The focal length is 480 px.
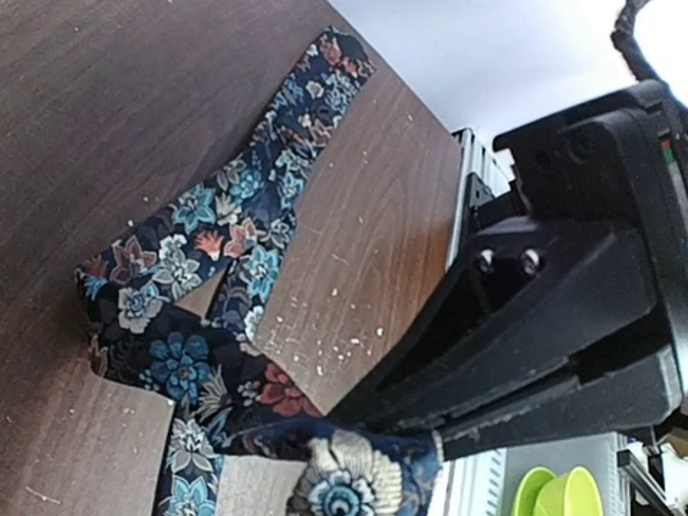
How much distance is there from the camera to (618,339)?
0.320 ft

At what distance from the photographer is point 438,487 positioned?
36.6cm

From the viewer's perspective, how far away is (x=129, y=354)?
18.1 centimetres

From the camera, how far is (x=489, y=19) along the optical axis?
0.58m

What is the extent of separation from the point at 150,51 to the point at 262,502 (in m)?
0.33

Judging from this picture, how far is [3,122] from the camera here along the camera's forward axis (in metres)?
0.24

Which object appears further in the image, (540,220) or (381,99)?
(381,99)

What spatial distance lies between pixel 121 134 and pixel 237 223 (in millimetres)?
102

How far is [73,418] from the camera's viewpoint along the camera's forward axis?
209 mm

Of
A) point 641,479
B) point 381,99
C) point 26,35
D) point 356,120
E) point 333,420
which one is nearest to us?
point 333,420

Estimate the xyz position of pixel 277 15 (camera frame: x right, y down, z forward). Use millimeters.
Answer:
(-76, -265, 483)

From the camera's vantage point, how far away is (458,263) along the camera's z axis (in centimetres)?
13.3

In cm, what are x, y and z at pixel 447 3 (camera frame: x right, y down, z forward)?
(13.0, -34.2, 57.7)

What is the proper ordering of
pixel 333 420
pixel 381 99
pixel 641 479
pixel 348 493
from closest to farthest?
1. pixel 348 493
2. pixel 333 420
3. pixel 381 99
4. pixel 641 479

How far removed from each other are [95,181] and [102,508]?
18.6 centimetres

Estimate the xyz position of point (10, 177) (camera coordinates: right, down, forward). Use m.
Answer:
(-0.190, -0.049, 0.231)

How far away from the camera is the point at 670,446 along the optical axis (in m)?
0.81

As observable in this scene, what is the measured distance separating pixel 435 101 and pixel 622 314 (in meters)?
0.66

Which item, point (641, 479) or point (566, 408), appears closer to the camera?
point (566, 408)

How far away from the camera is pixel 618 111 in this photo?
0.09 metres

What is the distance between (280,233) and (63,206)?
0.506 feet

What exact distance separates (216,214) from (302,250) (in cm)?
8.0

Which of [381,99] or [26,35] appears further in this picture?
[381,99]
